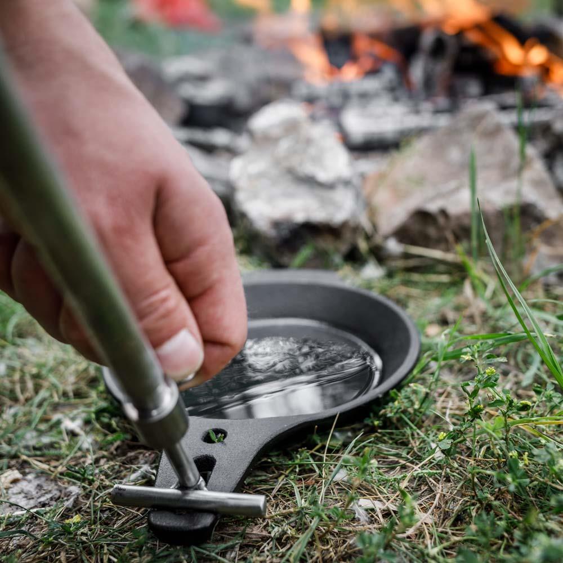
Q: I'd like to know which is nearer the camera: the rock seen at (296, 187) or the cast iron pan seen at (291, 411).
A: the cast iron pan
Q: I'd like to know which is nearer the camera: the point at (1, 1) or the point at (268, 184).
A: the point at (1, 1)
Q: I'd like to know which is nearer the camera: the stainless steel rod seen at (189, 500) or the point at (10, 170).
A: the point at (10, 170)
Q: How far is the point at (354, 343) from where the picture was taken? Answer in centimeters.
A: 39.5 centimetres
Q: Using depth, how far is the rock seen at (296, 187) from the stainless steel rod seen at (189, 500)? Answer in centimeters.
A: 31.7 centimetres
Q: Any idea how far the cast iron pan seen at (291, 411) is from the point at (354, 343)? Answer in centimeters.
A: 7.0 centimetres
